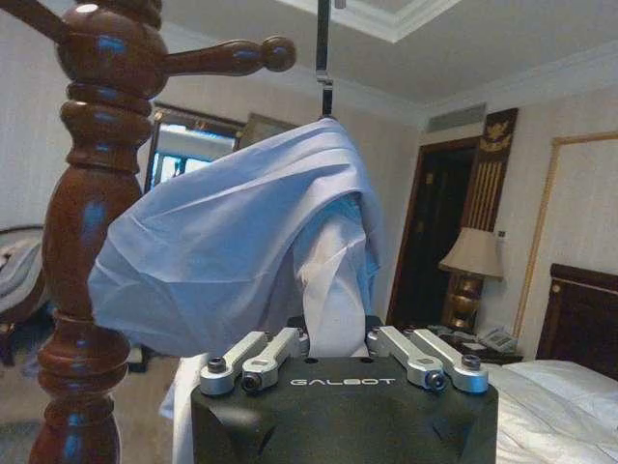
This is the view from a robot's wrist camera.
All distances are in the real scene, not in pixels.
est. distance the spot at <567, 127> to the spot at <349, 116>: 6.0 ft
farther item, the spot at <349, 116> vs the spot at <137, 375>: the spot at <349, 116>
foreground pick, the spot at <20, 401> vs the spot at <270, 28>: the spot at <20, 401>
